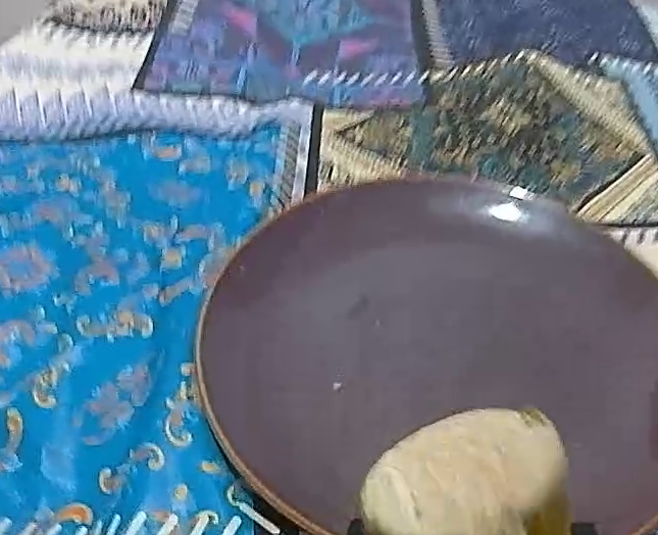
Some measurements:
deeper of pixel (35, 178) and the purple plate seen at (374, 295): Pixel (35, 178)
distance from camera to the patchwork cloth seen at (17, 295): 24.6 cm
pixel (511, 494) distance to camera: 8.5 cm
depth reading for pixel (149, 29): 43.0 cm
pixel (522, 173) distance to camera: 34.7 cm
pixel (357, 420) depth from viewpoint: 21.0 cm
